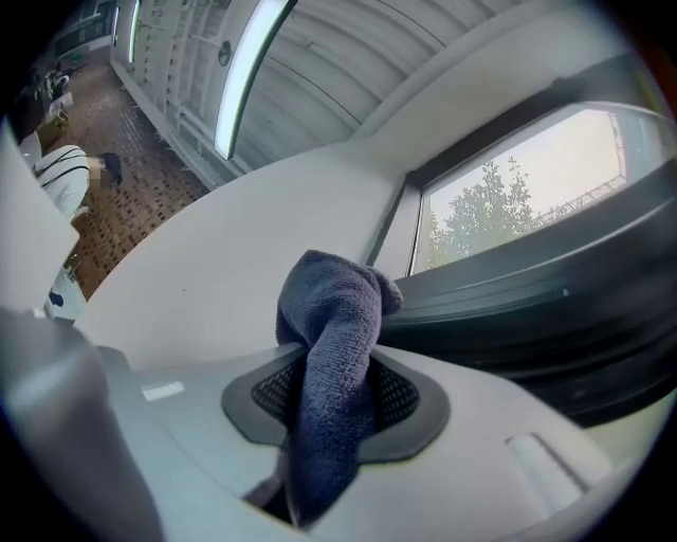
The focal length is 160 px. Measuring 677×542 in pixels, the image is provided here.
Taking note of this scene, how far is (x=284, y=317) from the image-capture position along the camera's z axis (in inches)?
4.56

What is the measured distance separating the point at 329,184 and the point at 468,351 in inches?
14.92

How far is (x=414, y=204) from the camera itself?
548mm

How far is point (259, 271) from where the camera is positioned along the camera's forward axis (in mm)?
201

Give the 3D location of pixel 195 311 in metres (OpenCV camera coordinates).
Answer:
(-0.161, 0.050, 0.140)

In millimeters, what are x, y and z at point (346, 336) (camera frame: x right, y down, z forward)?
(4, 36, 80)

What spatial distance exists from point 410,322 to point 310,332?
0.08 meters

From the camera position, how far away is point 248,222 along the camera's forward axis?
0.685ft

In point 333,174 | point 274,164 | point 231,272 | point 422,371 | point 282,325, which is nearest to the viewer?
point 422,371

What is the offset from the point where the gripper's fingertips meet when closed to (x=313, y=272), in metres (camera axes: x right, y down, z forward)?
(-0.010, -0.049, 0.003)

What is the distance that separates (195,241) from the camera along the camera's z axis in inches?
6.23

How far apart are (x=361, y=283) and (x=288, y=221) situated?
0.20m

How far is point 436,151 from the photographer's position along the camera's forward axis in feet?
2.02

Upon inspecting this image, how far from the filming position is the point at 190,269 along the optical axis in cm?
14.9

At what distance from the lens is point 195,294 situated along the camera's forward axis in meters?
0.14

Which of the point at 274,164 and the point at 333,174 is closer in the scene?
the point at 274,164

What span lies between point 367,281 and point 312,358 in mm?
57

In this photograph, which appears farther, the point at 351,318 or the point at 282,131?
the point at 282,131

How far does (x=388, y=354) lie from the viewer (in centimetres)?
8.3

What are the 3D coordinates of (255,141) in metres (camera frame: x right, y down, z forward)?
(-0.832, -1.262, 1.250)

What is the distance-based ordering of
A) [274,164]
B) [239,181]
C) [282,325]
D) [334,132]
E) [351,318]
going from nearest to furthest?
[351,318] < [282,325] < [239,181] < [274,164] < [334,132]

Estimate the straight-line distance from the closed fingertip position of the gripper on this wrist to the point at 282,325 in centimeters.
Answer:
3.9

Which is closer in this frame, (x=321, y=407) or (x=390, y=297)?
(x=321, y=407)

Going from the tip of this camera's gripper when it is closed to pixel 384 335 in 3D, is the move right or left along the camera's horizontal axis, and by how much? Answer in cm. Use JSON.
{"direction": "right", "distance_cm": 5.1}

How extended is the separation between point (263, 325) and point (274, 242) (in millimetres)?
117

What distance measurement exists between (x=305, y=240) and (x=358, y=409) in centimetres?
23.6

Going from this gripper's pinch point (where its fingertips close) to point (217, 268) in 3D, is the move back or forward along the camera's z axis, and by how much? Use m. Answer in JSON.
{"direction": "forward", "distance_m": 0.062}
